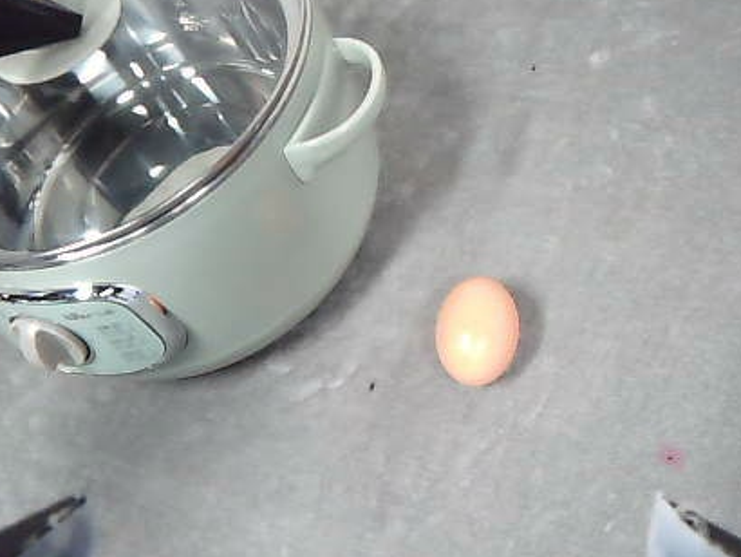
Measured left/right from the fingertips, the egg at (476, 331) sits 4.3 centimeters to the right.
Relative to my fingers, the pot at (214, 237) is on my left.
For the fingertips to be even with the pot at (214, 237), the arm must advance 25.5 centimeters.
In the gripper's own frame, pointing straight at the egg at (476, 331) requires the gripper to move down.
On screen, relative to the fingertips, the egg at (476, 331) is higher.
